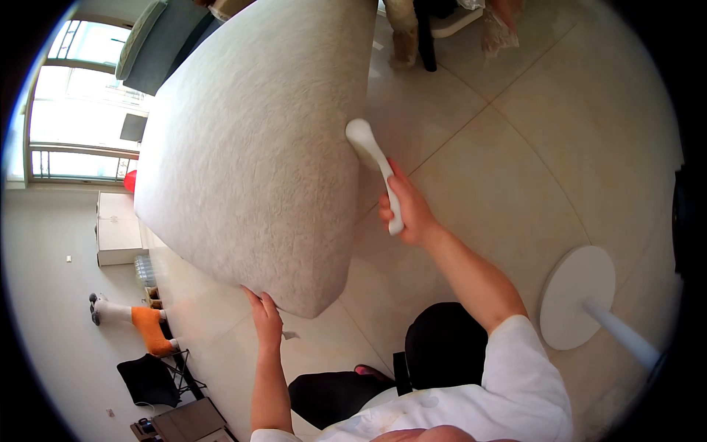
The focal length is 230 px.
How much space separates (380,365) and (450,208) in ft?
1.91

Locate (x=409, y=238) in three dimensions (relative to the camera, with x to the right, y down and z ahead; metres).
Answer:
(0.102, 0.026, 0.353)

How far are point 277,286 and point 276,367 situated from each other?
0.554 feet

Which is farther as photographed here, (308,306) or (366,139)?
(308,306)

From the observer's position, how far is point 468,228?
0.61m

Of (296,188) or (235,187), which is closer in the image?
(296,188)

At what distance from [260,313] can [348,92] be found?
0.44 meters

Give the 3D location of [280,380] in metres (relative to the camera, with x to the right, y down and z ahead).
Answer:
(-0.128, 0.312, 0.351)

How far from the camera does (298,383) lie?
490 millimetres

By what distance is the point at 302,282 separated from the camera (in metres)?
0.37

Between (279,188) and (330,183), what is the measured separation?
8.3cm

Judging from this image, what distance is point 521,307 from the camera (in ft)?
0.81

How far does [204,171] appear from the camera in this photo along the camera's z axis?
1.393ft

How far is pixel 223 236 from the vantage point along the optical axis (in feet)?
1.33

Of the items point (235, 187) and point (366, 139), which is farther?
point (235, 187)

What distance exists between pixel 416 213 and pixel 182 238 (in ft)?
1.90

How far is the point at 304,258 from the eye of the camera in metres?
0.36

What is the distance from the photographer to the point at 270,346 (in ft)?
1.18

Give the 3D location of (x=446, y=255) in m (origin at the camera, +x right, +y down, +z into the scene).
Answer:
(0.154, 0.051, 0.319)

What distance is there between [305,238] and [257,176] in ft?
0.44

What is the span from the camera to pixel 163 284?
1.74 meters
